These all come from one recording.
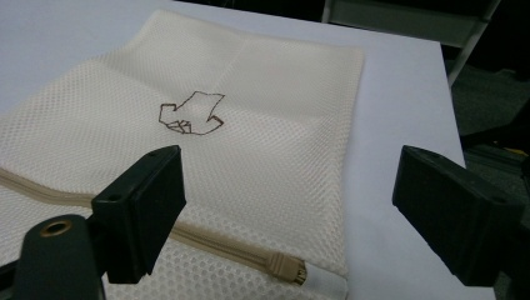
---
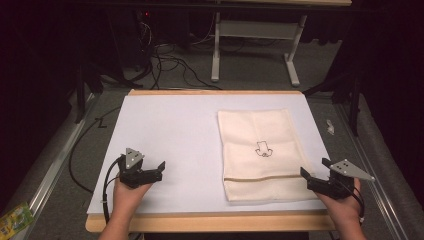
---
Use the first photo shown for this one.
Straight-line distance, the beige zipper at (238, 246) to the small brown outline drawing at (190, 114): 13.7cm.
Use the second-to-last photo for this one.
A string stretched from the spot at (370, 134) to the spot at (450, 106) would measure 10.8cm.
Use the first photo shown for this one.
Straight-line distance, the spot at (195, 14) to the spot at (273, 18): 12.2cm.
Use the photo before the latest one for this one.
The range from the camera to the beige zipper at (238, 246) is 16.0cm.
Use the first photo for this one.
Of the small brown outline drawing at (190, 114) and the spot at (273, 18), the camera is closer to the small brown outline drawing at (190, 114).
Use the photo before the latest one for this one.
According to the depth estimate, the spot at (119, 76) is 28.8cm from the camera.
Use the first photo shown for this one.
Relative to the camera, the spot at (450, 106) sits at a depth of 27.7cm.
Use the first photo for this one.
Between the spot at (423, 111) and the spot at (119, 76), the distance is 31.5cm.
